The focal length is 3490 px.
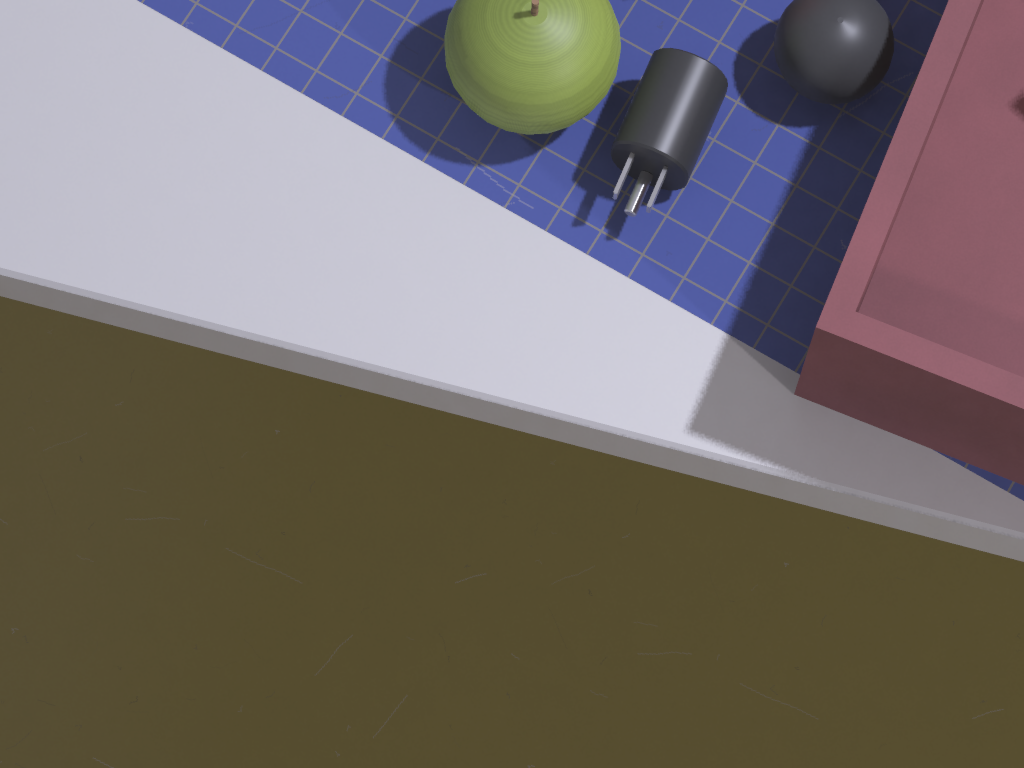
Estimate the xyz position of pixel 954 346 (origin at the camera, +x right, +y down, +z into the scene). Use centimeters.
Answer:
(15.6, -1.3, 123.1)

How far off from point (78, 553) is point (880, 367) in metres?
0.785

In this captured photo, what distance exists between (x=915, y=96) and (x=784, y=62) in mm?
70

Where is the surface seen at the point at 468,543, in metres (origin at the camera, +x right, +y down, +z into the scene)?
(-0.023, 0.085, 1.867)

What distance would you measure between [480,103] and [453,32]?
0.087 ft

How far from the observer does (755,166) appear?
125.3cm

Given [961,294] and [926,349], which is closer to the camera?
[926,349]

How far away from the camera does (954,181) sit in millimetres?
1250

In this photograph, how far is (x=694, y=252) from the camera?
1243 millimetres

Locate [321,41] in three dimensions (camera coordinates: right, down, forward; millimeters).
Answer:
(-69, -124, 1265)

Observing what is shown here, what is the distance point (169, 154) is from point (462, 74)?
0.113 m

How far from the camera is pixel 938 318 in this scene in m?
1.234

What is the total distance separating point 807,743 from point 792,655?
0.048m

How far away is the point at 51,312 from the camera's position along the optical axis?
1.901m

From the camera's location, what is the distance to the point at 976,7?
1.192 meters

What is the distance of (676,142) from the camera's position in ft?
4.002

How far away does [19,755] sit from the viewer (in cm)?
182.7

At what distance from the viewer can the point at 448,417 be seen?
6.193 feet

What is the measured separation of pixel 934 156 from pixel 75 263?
0.309 m

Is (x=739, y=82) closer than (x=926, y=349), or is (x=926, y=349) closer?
(x=926, y=349)
